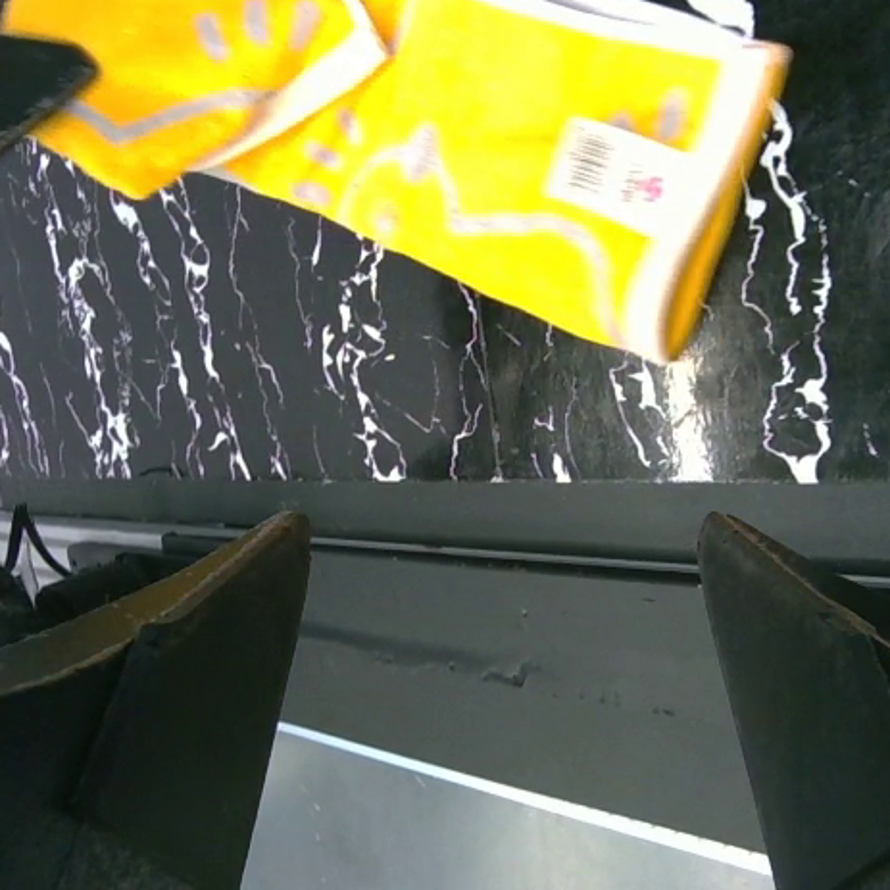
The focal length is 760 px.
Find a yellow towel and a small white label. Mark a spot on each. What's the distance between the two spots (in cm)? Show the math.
Yellow towel: pixel (552, 139), depth ≈ 29.2 cm
Small white label: pixel (616, 173), depth ≈ 27.8 cm
Difference across the image ≈ 2.9 cm
Depth difference = 29.2 − 27.8 = 1.4 cm
Total distance = √(difference across the image² + depth difference²) = √(2.9² + 1.4²) = 3.2 cm
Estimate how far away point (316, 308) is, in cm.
40.2
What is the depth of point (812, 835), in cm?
9.7
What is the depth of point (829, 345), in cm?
26.5
